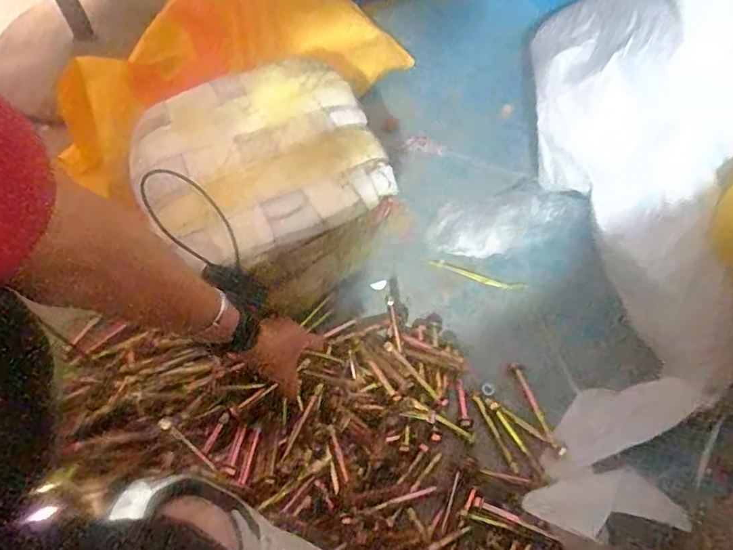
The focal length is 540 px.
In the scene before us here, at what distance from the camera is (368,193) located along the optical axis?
24.07 inches

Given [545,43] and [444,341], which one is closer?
[444,341]

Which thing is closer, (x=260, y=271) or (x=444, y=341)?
(x=260, y=271)

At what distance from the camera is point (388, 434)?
0.645m

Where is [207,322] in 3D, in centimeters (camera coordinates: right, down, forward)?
(-15.4, 4.5, 51.4)

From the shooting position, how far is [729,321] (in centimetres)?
67.8

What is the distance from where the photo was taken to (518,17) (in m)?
1.069

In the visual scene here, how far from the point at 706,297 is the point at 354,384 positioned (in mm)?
435

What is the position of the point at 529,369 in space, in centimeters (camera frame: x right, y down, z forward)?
(20.7, 12.1, 71.1)

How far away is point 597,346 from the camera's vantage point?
0.715 m

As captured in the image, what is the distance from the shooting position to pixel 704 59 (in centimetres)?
64.1

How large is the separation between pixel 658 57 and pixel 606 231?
8.12 inches

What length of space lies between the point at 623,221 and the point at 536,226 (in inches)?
5.08

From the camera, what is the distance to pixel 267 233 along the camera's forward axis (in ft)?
1.956

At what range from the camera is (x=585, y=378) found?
27.58 inches

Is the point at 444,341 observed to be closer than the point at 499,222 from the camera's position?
Yes

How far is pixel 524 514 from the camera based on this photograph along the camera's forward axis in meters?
0.612

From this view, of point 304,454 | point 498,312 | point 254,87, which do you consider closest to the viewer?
point 304,454

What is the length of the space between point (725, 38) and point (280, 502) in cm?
68.3

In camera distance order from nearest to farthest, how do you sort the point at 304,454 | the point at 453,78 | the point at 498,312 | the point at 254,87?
the point at 304,454 < the point at 254,87 < the point at 498,312 < the point at 453,78

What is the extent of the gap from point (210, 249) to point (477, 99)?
0.682 metres

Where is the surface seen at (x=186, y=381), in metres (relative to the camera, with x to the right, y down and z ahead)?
(-0.207, 0.122, 0.608)

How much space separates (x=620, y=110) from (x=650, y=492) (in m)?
0.461
